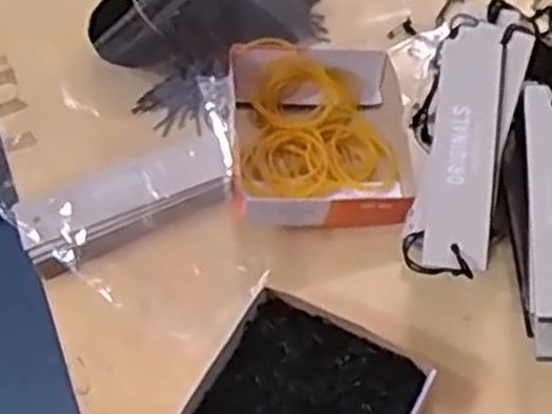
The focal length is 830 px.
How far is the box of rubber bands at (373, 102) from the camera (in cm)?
49.3
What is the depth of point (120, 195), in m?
0.471
